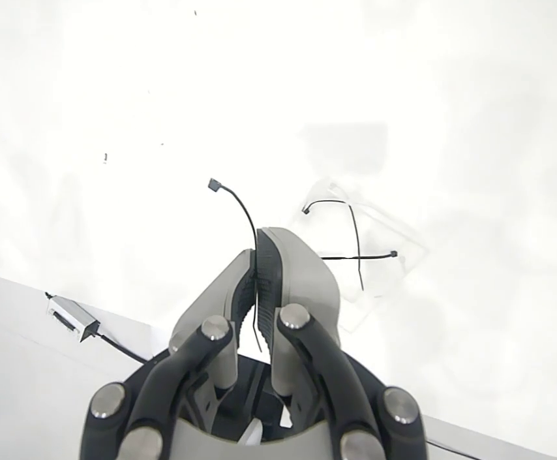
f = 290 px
> Farther one, the spot at pixel (323, 331) or the spot at pixel (375, 241)?
spot at pixel (375, 241)
> Let me know the depth of the spot at pixel (124, 131). I need it in cm. Just the number.
29.0
> Could you estimate how far the spot at pixel (160, 89) is from the camera? I need it in cm. Just the number.
26.6
> Tell me how far into the scene the spot at pixel (536, 40) sits, measured from the camera. I need it in cm. Just the number.
19.4
> Give the 3D distance separating the spot at pixel (536, 40) and the spot at pixel (440, 425). I need it in cm. Just the number.
126.2
